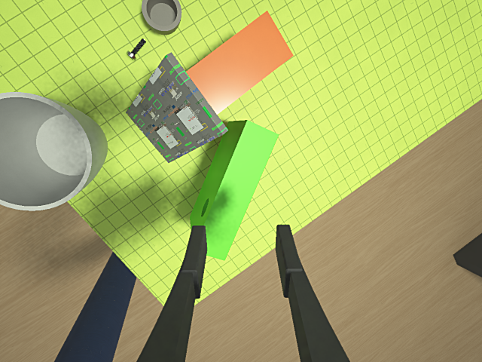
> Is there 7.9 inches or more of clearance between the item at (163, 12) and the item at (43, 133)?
no
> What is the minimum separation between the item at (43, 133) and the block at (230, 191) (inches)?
4.3
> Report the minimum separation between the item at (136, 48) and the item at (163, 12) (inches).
0.6
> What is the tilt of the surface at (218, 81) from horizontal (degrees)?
0
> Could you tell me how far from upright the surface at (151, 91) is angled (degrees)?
31
